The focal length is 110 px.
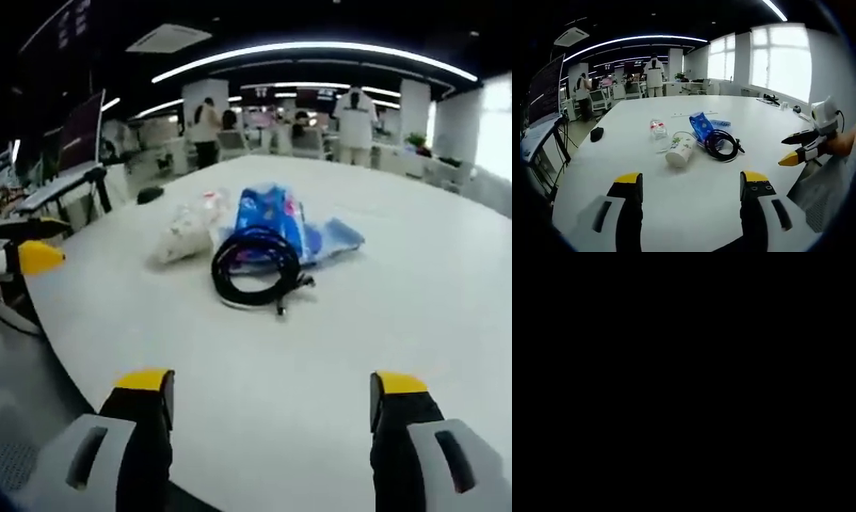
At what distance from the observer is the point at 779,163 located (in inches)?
6.81

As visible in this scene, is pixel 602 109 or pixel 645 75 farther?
pixel 645 75

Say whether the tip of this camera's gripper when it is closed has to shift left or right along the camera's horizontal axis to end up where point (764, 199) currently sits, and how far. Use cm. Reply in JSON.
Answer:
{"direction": "right", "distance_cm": 5.4}

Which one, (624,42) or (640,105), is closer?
(640,105)

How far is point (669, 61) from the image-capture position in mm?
5163

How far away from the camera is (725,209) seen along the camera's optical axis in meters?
0.161

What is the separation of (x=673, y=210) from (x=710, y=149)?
0.192 metres

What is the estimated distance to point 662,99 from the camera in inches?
38.72

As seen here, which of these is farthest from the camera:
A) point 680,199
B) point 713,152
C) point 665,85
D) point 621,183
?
point 665,85

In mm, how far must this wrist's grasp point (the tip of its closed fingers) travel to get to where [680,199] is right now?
118

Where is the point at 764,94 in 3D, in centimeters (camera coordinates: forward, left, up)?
(157.3, -127.2, 53.4)

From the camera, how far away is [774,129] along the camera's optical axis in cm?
49.2

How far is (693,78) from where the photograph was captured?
5.916m

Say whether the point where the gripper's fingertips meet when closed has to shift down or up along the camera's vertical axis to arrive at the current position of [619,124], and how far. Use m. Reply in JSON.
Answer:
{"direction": "up", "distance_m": 0.054}

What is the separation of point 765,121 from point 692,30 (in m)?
4.507

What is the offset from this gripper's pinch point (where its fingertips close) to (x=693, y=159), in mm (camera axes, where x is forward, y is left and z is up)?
(174, -7, -47)

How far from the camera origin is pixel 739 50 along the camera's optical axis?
258.2cm

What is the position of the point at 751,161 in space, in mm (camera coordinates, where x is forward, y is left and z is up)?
(287, -181, -110)

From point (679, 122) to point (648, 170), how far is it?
1.032 ft

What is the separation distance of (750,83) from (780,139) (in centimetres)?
277.8

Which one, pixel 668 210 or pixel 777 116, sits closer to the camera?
pixel 668 210

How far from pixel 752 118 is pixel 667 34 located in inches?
177.63

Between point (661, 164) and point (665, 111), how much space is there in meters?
0.427

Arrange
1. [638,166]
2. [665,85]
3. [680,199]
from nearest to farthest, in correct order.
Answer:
[680,199], [638,166], [665,85]

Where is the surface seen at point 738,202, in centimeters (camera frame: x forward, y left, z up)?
(17.3, -9.8, -16.1)

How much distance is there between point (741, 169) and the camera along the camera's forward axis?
0.261m

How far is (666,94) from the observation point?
3.152 m
